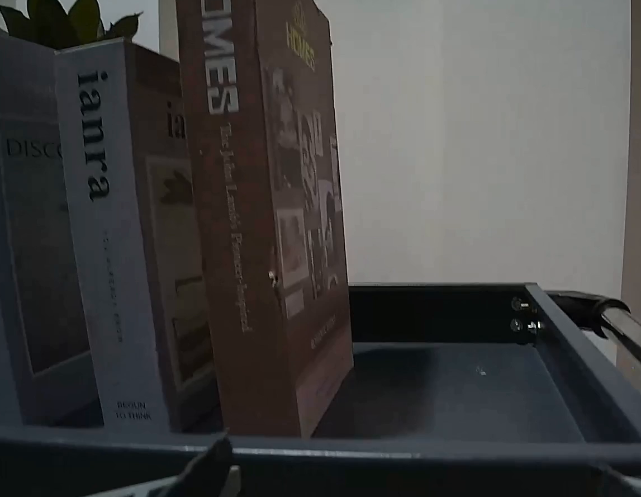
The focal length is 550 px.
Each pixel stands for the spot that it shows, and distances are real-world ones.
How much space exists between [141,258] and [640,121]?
164.4cm

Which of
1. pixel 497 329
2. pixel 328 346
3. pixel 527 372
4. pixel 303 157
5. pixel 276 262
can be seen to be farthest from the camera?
pixel 497 329

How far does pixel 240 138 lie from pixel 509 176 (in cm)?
129.2

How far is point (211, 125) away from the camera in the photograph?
0.273 meters

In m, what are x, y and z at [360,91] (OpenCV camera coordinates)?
(0.114, -0.475, 1.688)

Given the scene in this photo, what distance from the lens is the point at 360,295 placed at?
19.83 inches

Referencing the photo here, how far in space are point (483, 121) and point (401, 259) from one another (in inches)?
19.12

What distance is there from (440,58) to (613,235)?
72.3 centimetres

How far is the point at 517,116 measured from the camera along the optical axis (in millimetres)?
1421

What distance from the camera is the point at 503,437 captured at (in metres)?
0.274

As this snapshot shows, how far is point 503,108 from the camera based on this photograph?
4.683 ft

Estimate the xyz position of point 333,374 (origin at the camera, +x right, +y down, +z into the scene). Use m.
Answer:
(0.006, 0.085, 0.367)

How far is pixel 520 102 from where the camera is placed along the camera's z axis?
1418mm

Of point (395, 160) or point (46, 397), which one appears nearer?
point (46, 397)

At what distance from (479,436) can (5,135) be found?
1.056 feet

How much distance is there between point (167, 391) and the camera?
316 millimetres

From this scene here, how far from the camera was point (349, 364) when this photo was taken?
42.2 cm

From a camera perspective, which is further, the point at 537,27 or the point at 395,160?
the point at 395,160

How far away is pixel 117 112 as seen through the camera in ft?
0.988

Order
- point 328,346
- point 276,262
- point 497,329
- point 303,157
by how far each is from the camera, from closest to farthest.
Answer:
1. point 276,262
2. point 303,157
3. point 328,346
4. point 497,329

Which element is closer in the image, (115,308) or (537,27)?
(115,308)

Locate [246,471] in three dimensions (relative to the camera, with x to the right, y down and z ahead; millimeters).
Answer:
(-24, 66, 160)

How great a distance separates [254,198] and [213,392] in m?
0.156
